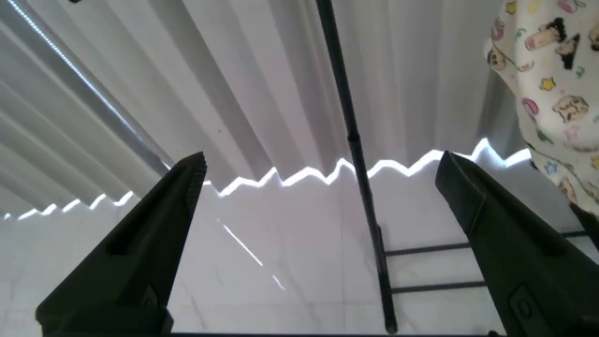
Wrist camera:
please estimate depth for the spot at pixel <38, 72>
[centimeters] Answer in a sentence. From the viewpoint of this photo, the spot at pixel <38, 72> is 114.5 cm away.
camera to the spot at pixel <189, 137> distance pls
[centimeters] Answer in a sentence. The spot at pixel <189, 137> appears at a camera distance of 121.8 cm.
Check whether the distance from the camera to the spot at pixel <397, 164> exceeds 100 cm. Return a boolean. True
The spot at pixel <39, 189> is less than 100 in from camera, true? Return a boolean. True
